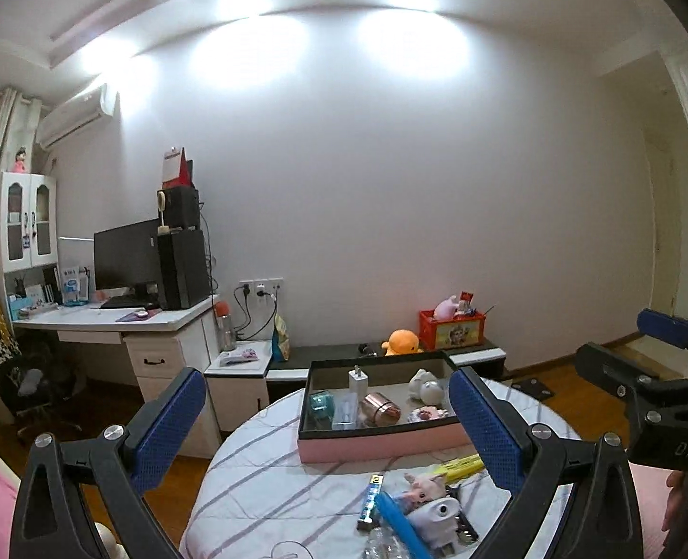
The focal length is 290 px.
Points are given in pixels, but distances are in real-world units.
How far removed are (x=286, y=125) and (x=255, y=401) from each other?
4.565 ft

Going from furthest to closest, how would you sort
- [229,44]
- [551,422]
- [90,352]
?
[90,352] > [229,44] > [551,422]

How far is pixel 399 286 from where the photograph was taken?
5.074 ft

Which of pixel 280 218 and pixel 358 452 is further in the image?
pixel 280 218

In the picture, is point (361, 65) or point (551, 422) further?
point (361, 65)

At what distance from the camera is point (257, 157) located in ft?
4.631

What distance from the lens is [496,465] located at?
66mm

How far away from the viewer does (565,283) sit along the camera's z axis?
1.611 m

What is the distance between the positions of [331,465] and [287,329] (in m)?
1.244

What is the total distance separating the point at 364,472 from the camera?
1.065 feet

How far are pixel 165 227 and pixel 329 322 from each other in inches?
37.65

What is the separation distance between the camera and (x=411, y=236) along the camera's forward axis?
1512 millimetres

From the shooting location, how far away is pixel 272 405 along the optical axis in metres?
0.496

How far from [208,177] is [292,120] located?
0.551 m

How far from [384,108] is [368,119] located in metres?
0.116

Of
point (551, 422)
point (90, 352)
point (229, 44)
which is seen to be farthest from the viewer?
point (90, 352)

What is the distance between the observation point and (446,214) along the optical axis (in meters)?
1.506

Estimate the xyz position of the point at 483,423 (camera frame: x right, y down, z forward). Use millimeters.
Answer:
(46, 46, 79)

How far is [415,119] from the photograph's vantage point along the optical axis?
142.3 cm

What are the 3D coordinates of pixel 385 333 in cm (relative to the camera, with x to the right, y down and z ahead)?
(22.8, 29.6, 157.9)

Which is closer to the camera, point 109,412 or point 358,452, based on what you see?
point 358,452

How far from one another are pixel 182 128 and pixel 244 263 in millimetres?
906

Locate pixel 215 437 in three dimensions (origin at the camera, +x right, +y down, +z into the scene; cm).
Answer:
(-61.1, 76.6, 116.9)
